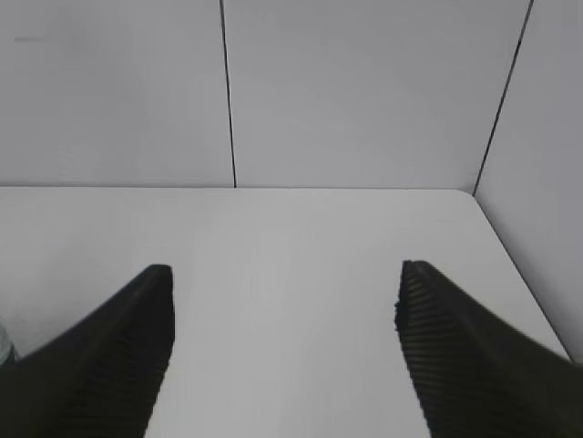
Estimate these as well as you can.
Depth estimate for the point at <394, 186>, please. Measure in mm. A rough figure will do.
748
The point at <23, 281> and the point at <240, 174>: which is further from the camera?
point at <240, 174>
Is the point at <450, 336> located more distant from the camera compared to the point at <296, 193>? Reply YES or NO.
NO.
